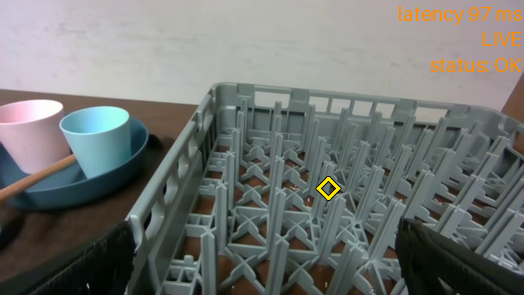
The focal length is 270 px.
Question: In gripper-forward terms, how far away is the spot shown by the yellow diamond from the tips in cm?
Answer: 17.8 centimeters

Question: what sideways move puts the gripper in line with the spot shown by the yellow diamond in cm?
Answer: right 7.6 centimeters

